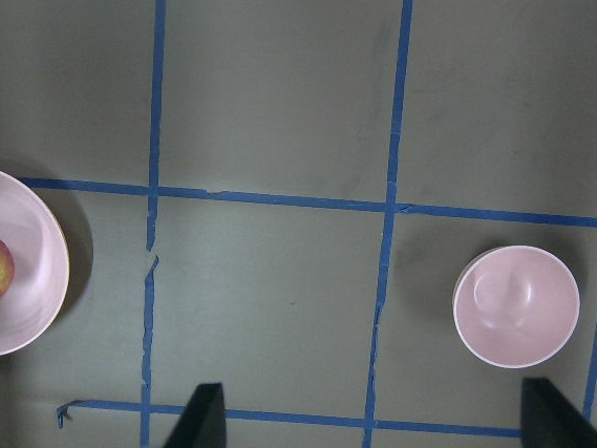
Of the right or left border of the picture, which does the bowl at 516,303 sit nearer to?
right
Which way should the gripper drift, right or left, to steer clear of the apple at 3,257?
right
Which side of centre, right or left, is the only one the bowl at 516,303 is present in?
right
